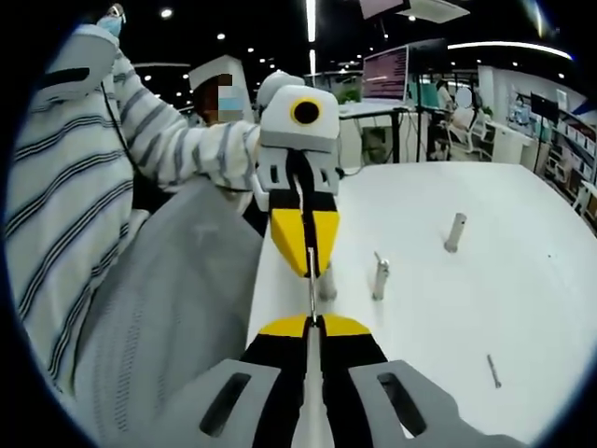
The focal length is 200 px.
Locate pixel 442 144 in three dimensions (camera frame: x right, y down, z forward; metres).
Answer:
(1.636, -1.023, 1.842)

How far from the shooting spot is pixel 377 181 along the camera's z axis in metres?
0.479

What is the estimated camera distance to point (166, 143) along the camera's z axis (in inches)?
9.87

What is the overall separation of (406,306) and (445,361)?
0.297ft

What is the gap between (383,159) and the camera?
2323 millimetres

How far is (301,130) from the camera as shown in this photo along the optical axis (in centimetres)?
16.3

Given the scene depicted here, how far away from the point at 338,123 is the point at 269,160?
0.073 meters

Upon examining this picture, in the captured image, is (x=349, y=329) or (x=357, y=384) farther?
(x=349, y=329)

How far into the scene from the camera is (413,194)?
40.4 cm

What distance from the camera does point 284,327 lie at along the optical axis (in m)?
0.089

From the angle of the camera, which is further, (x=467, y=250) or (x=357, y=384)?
(x=467, y=250)

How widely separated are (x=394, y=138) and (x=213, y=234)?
0.843m

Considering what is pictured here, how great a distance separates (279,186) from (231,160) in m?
0.174

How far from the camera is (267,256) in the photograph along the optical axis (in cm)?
32.5

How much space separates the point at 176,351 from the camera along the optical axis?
0.518ft

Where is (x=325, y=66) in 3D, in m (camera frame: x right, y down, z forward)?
(0.445, -4.222, 3.891)

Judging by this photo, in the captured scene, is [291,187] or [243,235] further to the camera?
[243,235]
